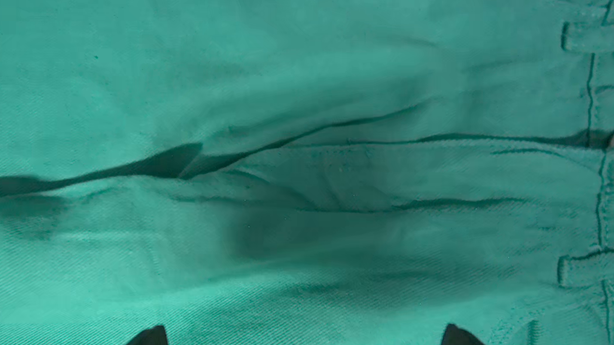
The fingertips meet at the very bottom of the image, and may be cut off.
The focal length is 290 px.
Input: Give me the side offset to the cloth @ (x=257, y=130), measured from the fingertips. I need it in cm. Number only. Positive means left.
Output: 2.4
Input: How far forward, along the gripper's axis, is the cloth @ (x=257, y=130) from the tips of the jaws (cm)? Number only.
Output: 8.3
